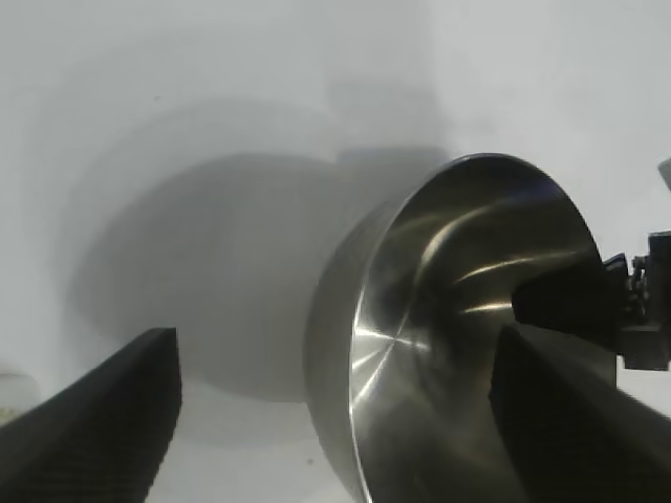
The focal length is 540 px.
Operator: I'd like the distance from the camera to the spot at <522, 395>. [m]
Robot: 0.107 m.
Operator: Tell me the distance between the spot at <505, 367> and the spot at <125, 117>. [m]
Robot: ~0.293 m
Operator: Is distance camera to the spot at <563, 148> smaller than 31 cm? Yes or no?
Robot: no
